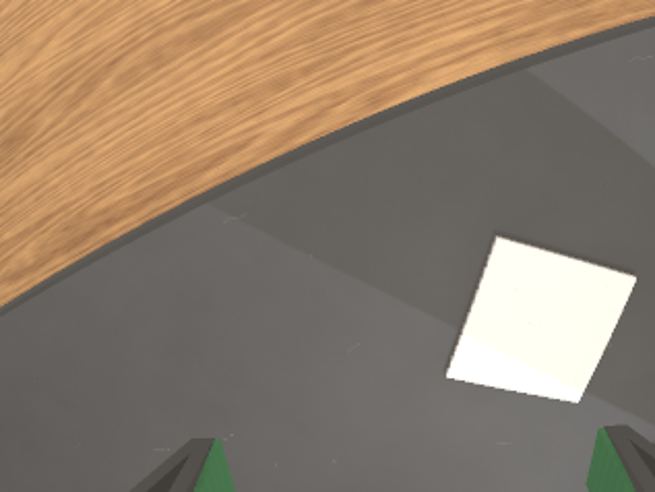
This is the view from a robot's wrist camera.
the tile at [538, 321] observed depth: 0.184 m
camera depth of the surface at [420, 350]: 0.195 m
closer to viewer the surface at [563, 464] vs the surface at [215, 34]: the surface at [563, 464]
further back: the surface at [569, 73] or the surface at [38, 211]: the surface at [38, 211]
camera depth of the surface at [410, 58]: 0.842 m
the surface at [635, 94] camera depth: 0.155 m
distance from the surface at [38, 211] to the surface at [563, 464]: 1.080 m
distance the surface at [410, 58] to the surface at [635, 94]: 0.734 m
